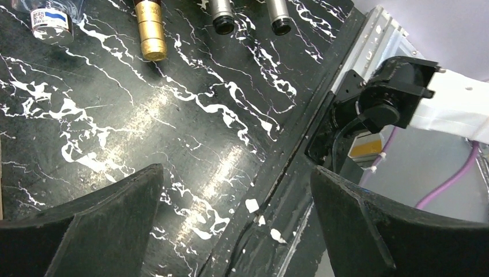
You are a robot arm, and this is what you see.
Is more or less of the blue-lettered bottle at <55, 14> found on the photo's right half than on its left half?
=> Less
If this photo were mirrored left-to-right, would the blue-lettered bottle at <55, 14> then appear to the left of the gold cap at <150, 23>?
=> No
